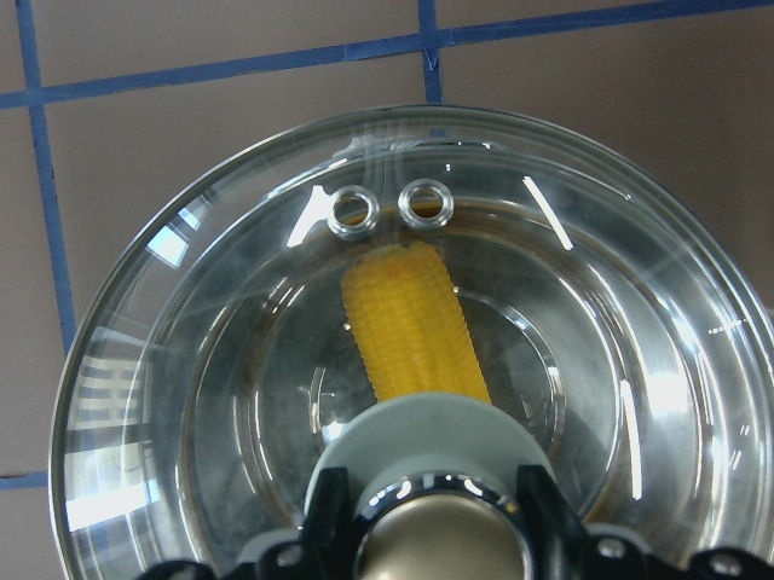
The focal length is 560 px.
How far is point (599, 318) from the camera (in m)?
0.248
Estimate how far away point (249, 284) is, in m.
0.226
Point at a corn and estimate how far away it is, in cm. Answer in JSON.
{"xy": [405, 325], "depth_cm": 23.9}
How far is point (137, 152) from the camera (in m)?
0.339
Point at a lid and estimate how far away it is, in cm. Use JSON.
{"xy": [182, 363], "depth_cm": 21.6}
